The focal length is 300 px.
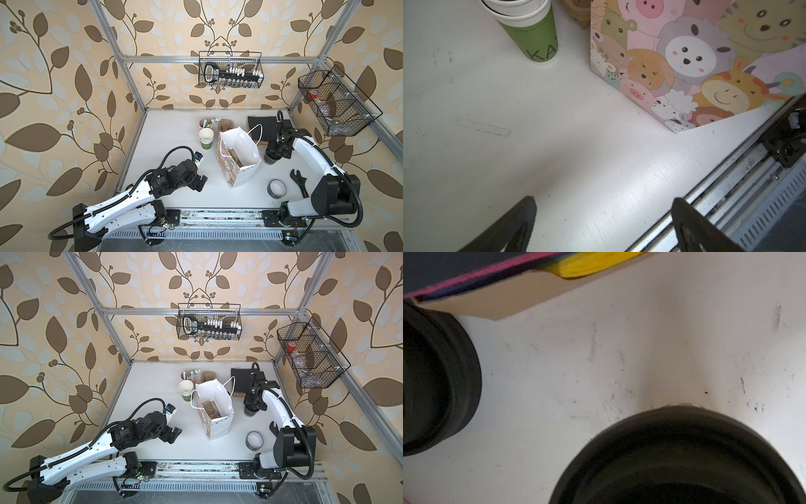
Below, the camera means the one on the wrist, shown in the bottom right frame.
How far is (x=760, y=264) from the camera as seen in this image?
6.89 inches

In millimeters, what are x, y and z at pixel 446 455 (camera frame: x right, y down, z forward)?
(-107, 53, 239)

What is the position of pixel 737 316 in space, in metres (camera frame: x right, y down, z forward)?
(0.082, -0.036, 0.180)

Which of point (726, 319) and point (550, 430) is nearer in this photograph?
point (726, 319)

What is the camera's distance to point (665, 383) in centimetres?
19.4

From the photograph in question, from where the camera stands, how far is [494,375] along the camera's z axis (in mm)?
224

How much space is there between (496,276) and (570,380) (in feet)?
0.236

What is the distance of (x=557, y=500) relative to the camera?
3.60 inches

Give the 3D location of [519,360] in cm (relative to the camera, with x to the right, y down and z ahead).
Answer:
(-5.1, -0.9, 21.9)

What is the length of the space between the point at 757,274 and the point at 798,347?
0.049m

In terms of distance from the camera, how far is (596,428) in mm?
209

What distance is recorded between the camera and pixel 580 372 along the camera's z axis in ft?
0.686

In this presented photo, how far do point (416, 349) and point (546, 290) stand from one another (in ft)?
0.244

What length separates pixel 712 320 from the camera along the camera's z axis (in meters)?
0.184

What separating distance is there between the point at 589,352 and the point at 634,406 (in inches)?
1.68

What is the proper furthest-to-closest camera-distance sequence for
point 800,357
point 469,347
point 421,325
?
point 469,347, point 421,325, point 800,357

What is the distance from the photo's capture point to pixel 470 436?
23.3 cm

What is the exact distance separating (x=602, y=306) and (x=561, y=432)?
3.23 inches

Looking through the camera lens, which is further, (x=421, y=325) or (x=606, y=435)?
(x=421, y=325)

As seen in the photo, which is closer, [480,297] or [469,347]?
[480,297]

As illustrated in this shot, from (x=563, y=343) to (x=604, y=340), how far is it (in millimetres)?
27

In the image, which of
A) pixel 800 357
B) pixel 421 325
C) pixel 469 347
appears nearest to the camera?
pixel 800 357

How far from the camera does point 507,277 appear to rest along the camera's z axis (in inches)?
6.26
